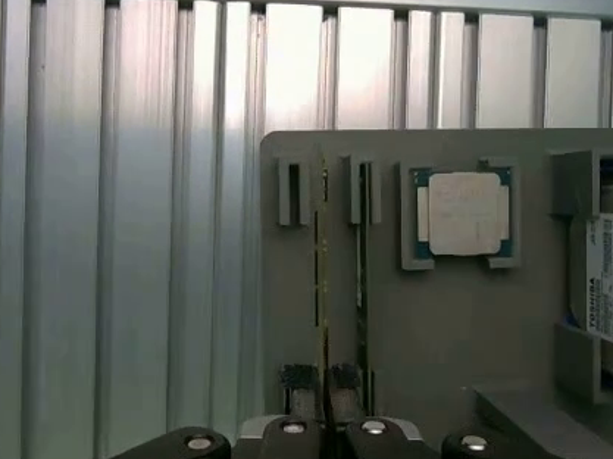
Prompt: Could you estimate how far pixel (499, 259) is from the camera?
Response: 12.2 inches

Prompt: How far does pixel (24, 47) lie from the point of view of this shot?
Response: 11.8 inches

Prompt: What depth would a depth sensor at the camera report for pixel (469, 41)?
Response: 12.8 inches

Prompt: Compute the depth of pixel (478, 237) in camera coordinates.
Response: 12.0 inches

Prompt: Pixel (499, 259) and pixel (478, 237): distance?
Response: 0.7 inches

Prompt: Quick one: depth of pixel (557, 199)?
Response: 12.4 inches

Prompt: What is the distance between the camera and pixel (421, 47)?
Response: 12.6 inches

